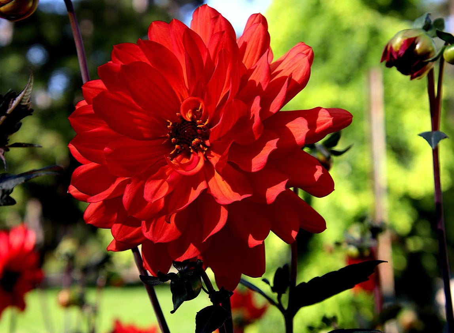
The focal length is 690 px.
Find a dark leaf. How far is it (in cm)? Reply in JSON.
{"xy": [331, 283], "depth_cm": 29.9}
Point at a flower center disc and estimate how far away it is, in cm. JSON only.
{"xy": [189, 128], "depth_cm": 30.8}
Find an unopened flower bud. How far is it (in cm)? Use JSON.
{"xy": [410, 52], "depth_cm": 31.4}
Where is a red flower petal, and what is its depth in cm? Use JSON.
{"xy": [135, 155], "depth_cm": 28.8}
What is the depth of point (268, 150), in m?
0.267
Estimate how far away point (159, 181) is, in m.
0.284
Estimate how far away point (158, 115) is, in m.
0.302
